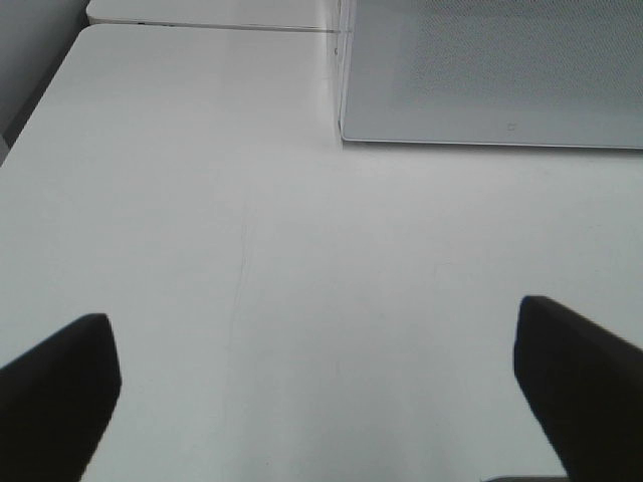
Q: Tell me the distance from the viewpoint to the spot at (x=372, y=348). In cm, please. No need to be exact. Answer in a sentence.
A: The distance from the camera to the spot at (x=372, y=348) is 38 cm.
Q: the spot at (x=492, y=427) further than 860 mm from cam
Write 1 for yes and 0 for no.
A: 0
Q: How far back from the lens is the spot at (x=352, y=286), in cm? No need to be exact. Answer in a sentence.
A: The range from the camera to the spot at (x=352, y=286) is 42 cm.
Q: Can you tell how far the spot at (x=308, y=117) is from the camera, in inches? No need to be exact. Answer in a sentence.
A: The distance between the lens and the spot at (x=308, y=117) is 22 in.
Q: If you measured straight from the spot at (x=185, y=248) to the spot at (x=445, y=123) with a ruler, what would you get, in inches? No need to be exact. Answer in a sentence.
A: Measured in 3D, the distance from the spot at (x=185, y=248) to the spot at (x=445, y=123) is 11 in.
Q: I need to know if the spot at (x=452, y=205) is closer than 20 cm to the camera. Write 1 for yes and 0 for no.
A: 0
